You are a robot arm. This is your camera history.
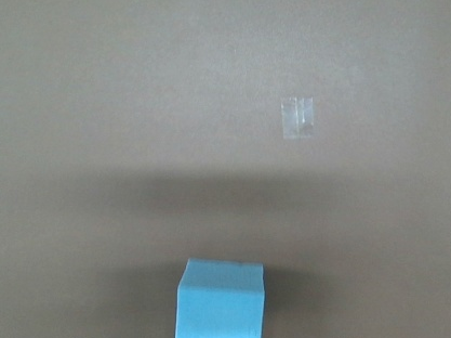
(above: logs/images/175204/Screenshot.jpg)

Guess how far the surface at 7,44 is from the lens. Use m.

Around 0.312 m

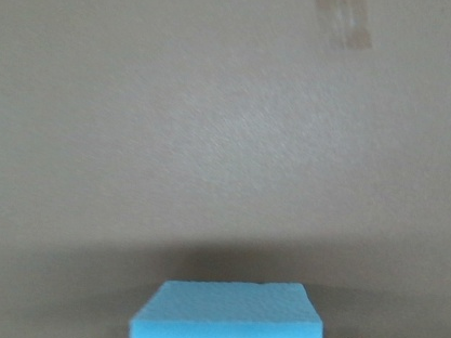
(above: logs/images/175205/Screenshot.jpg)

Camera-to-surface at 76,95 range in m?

Around 0.170 m

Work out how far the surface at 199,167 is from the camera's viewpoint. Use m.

Around 0.166 m

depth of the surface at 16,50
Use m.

Around 0.172 m

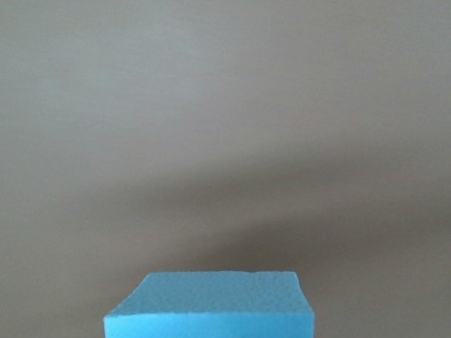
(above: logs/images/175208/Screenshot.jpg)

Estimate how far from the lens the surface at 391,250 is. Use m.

Around 0.351 m

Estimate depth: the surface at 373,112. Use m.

Around 0.332 m

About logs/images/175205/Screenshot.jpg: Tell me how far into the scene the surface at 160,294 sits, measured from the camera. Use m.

Around 0.145 m

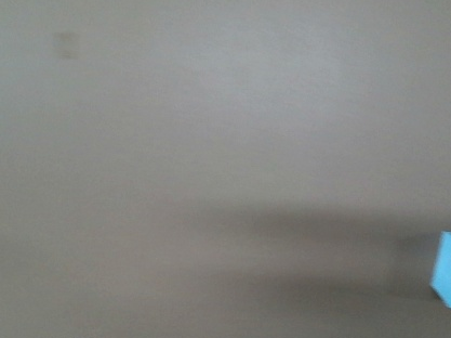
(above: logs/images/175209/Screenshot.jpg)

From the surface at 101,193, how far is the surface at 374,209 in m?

Around 0.297 m

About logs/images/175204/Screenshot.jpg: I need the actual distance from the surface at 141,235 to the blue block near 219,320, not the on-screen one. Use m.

Around 0.095 m

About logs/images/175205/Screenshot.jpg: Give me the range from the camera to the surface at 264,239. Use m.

Around 0.164 m

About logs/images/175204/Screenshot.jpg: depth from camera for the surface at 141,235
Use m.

Around 0.325 m

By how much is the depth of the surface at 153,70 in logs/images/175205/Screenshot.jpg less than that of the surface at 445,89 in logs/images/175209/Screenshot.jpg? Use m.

0.229 m

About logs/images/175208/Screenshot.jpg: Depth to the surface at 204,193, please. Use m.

Around 0.337 m

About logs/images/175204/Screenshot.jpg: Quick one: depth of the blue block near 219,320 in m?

Around 0.269 m

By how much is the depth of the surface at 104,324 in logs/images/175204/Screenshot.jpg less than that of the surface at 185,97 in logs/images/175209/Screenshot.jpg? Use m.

0.111 m

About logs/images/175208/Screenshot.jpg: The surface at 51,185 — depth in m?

Around 0.333 m

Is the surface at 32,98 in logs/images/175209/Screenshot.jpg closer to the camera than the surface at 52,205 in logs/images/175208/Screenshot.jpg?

No

